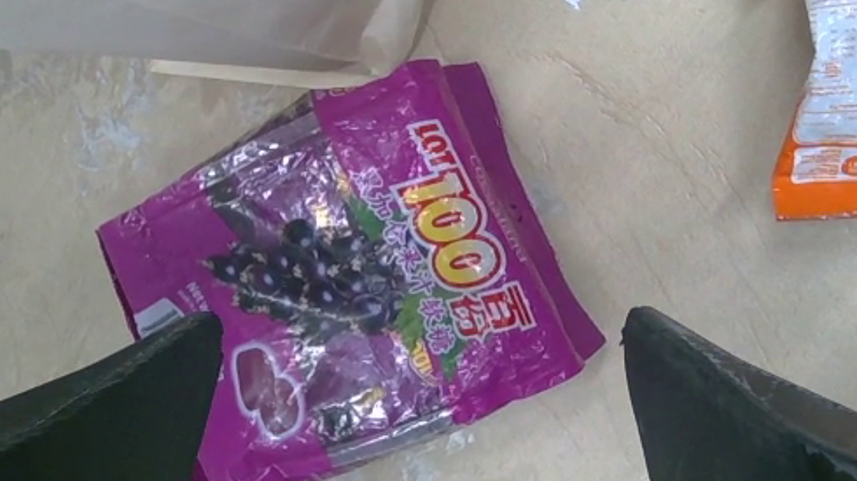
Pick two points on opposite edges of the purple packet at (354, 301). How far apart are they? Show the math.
Actual span ≈ 13.1 cm
Opposite edges: (282, 114), (410, 444)
Span in the image = √((410 - 282)² + (444 - 114)²) = 354 px
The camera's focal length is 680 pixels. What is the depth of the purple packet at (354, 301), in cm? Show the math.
Distance from the camera = focal length × actual span / span in the image = 680 × 13.1 / 354 = 25.2 cm
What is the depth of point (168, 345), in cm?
12.1
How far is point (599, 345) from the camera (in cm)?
27.3
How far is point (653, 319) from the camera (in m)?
0.136
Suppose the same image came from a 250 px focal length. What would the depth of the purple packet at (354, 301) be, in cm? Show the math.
Distance from the camera = focal length × actual span / span in the image = 250 × 13.1 / 354 = 9.3 cm
